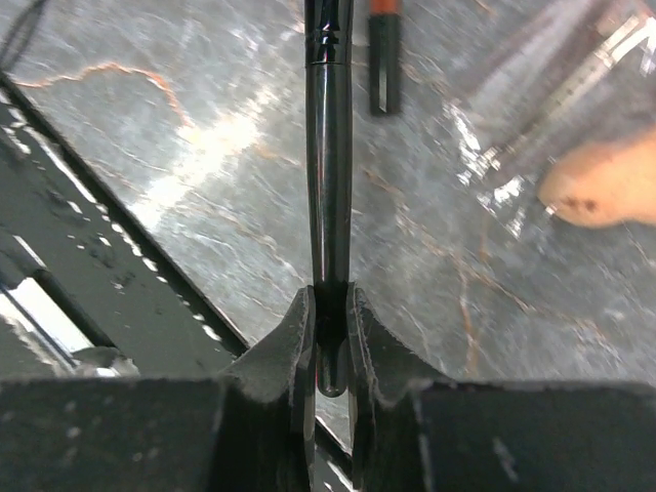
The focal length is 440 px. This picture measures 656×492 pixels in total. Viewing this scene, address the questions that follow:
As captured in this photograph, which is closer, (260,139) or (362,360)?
(362,360)

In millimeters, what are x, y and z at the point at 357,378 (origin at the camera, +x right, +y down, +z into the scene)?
(5, 23, 75)

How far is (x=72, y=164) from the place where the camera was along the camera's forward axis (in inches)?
7.82

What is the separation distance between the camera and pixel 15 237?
201mm

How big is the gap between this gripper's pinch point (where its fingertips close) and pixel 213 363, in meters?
0.085

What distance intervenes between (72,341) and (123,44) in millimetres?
134

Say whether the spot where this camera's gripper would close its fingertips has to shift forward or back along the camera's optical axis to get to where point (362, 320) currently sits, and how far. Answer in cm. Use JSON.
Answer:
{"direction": "back", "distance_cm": 3.9}

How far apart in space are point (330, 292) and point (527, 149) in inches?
4.44

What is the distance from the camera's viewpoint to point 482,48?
0.184 metres

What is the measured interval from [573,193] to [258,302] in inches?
5.37

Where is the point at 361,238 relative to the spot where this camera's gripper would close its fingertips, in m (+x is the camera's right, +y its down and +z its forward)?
(0.013, -0.021, 0.046)

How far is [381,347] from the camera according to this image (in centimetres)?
9.3

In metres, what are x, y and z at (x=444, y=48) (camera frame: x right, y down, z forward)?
(0.049, -0.083, 0.185)

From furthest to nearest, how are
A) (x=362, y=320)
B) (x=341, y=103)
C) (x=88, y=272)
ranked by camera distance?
(x=88, y=272) > (x=341, y=103) > (x=362, y=320)

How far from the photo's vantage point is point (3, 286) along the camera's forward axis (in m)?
0.203

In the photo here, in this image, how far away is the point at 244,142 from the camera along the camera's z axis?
0.634 ft

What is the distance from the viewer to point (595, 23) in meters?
0.179

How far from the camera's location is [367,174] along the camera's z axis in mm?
192

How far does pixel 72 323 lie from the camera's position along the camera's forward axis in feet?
0.671

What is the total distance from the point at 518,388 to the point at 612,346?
0.201 m

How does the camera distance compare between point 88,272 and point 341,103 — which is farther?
point 88,272

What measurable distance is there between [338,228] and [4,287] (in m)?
0.166

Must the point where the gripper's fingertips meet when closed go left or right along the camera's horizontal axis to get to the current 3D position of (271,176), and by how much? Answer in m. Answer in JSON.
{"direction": "left", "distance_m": 0.027}

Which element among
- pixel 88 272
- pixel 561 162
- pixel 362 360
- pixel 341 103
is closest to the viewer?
pixel 362 360

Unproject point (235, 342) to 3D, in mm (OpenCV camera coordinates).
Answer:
(-42, 44, 204)

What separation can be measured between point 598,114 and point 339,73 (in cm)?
12.2

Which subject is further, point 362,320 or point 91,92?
point 91,92
